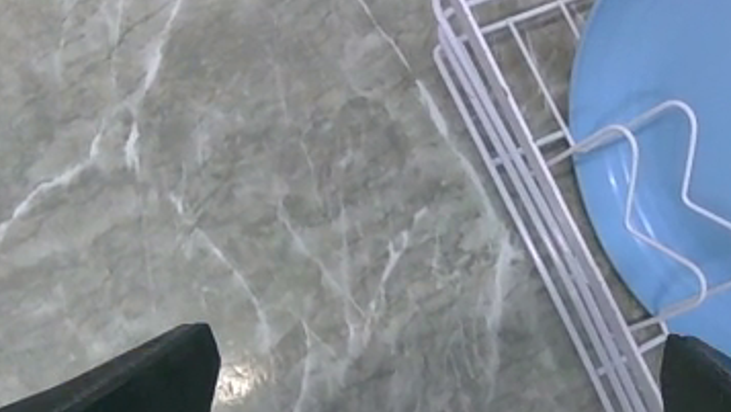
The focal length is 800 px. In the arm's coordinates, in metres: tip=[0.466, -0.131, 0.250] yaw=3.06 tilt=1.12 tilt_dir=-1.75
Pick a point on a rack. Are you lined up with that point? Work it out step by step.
Rack: pixel (492, 66)
Going straight down, the gripper lands at: (348, 405)
Offset right in the image ≈ 0.037 m
Offset up in the image ≈ 0.115 m
Image right, in the arm's axes = (cos(yaw), sin(yaw)) = (cos(3.06), sin(3.06)) = (-0.997, 0.082)
Image up, in the arm's axes = (-sin(yaw), cos(yaw)) = (-0.082, -0.997)
Move = offset right × image right + offset up × image up = 0.037 × (-0.997, 0.082) + 0.115 × (-0.082, -0.997) = (-0.046, -0.112) m
New position = tip + move = (0.466, -0.131) + (-0.046, -0.112) = (0.420, -0.243) m
Distance to move = √((-0.046)² + (-0.112)²) = 0.121 m
Lined up (within 0.02 m)? 0.121 ≥ 0.02, so no
